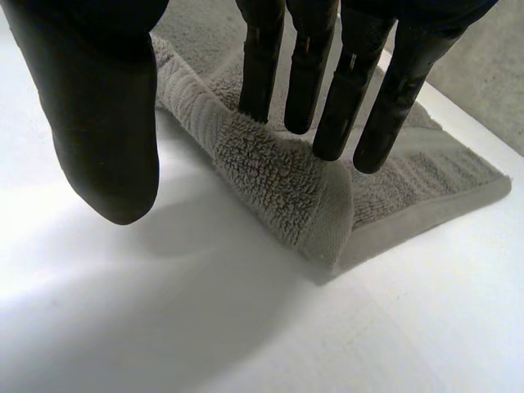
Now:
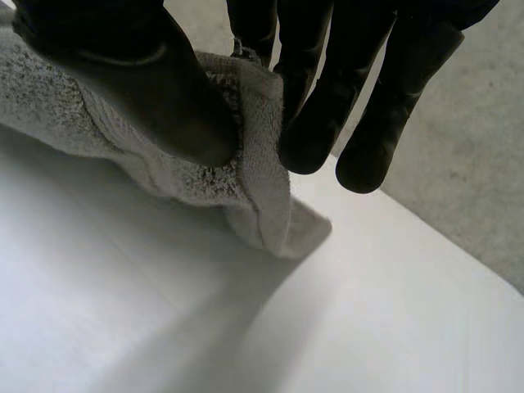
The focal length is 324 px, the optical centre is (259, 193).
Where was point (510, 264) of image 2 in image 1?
out of view
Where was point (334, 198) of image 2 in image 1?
[521, 195]
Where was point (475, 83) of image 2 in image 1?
out of view
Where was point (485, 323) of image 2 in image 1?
out of view
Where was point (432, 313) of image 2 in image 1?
out of view
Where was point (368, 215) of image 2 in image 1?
out of view
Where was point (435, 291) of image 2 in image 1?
out of view
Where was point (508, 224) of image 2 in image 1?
out of view
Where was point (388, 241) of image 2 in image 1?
out of view
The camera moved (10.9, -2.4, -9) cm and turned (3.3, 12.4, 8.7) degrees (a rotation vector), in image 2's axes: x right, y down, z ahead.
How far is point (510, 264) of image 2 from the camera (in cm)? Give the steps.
In image 1: out of view, so can't triangulate
Estimated depth ≈ 60.1 cm
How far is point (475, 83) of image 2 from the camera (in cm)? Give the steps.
In image 1: out of view, so can't triangulate
Estimated depth ≈ 55.5 cm
